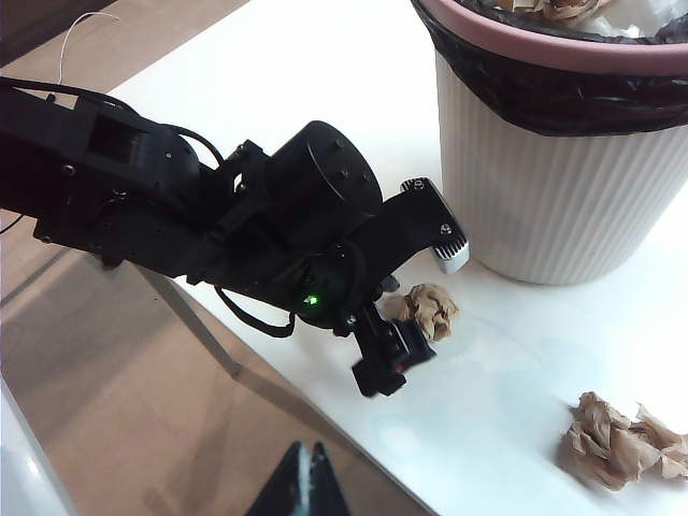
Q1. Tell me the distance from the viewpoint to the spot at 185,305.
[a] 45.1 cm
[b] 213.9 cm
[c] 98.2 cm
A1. c

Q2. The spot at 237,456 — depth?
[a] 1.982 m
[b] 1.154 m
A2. b

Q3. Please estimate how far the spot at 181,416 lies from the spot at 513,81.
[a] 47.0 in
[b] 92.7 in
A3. a

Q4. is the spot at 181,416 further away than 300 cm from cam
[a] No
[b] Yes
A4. a

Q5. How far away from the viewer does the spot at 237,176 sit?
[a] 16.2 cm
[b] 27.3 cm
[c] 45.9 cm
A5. b

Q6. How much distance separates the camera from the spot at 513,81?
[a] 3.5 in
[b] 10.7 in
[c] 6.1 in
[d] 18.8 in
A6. b

